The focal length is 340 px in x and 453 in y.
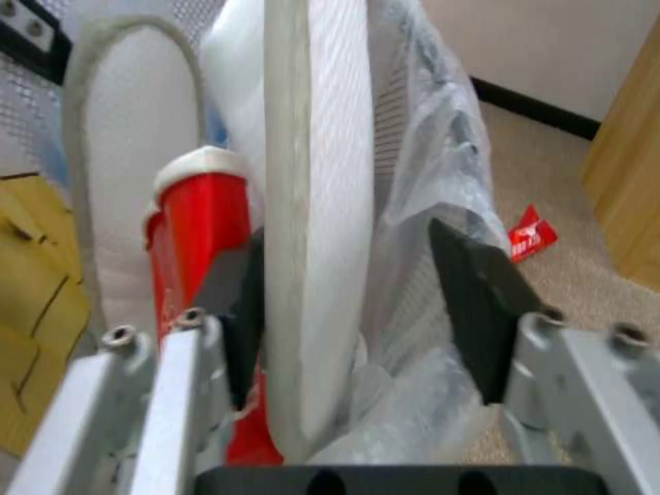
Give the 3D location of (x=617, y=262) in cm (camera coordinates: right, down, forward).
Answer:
(54.7, 2.2, 61.9)

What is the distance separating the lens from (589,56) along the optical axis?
1.019 m

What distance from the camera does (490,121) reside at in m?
1.026

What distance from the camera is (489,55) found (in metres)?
1.119

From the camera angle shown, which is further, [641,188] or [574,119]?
[574,119]

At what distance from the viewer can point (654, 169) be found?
1.974ft

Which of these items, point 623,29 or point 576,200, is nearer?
point 576,200

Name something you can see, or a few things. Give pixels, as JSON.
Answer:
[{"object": "crushed red-and-white cup", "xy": [200, 207]}, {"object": "upright white slipper", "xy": [319, 227]}]

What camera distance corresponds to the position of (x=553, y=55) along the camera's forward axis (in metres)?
1.051

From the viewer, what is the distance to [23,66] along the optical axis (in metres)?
0.153

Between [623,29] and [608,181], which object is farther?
[623,29]

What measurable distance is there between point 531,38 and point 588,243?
2.153ft

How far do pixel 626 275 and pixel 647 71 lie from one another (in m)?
0.369

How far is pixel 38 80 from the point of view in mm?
156

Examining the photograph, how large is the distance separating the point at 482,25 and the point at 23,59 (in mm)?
1249

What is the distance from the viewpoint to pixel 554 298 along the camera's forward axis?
533 millimetres

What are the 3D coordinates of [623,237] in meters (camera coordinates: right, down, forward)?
(0.566, -0.014, 0.628)

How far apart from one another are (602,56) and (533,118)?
0.214 m
